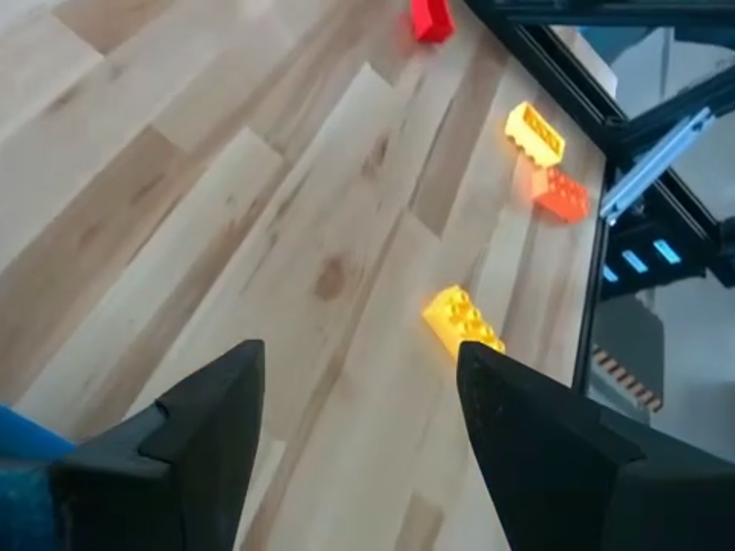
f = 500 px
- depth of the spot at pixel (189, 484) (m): 0.061
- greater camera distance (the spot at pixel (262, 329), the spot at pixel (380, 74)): spot at pixel (380, 74)
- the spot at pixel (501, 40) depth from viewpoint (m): 0.571
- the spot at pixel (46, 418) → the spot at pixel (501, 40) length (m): 0.569
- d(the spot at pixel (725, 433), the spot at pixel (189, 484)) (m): 3.047
